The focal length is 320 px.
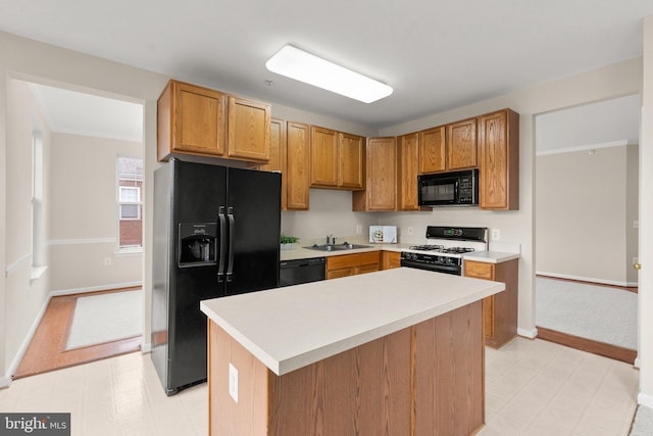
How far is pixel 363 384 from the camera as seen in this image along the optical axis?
4.11 ft

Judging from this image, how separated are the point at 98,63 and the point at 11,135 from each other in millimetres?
886

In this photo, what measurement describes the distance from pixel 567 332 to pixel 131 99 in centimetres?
504

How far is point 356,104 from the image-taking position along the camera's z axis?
389 cm

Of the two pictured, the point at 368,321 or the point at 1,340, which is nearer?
the point at 368,321

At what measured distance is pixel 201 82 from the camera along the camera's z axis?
3191 millimetres

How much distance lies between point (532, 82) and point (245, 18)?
2815mm

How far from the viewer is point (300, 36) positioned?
2365 millimetres

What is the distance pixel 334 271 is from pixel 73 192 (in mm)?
4437

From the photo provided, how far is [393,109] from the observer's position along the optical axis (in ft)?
13.4

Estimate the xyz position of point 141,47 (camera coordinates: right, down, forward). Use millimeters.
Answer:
(-1473, -1355, 2537)

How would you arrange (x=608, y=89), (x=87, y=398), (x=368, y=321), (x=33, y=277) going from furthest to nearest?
(x=33, y=277) → (x=608, y=89) → (x=87, y=398) → (x=368, y=321)

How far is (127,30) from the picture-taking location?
2307 millimetres

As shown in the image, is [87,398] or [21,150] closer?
[87,398]

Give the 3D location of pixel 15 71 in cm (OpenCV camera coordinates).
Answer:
(-233, -109, 239)

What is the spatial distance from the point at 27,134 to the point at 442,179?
14.4ft

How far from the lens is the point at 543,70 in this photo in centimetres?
296

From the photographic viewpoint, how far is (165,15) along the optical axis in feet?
7.02

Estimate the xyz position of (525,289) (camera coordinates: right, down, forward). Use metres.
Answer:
(2.13, 0.76, 3.40)

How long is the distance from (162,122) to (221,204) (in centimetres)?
103

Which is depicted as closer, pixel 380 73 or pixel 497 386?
pixel 497 386

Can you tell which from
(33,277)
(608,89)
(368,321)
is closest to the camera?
(368,321)

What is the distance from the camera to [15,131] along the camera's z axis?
2693 mm
